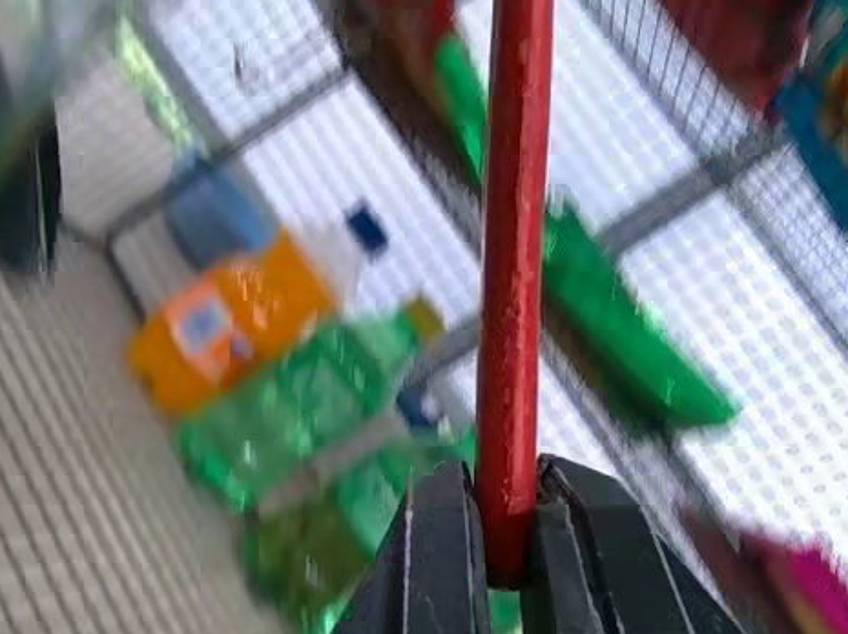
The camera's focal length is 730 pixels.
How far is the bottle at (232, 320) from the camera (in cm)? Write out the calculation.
True size ≈ 16.6 cm
Opposite edges: (142, 380), (378, 225)
Size in pixels = √((378 − 142)² + (380 − 225)²) = 282 px
Depth = focal length × true size / size in pixels = 730 × 16.6 / 282 = 43.0 cm
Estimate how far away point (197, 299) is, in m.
0.410
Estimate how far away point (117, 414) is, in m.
0.377
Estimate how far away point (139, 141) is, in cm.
58.6
